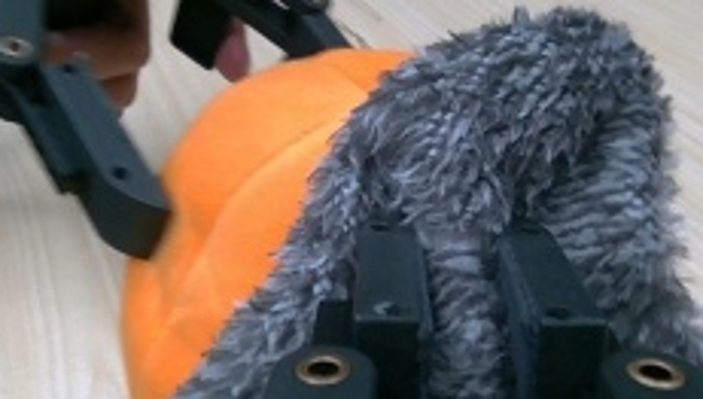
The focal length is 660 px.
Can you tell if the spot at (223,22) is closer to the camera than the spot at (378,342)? No
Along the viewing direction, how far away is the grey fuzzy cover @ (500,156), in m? Approx. 0.089 metres
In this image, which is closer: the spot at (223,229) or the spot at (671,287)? The spot at (671,287)
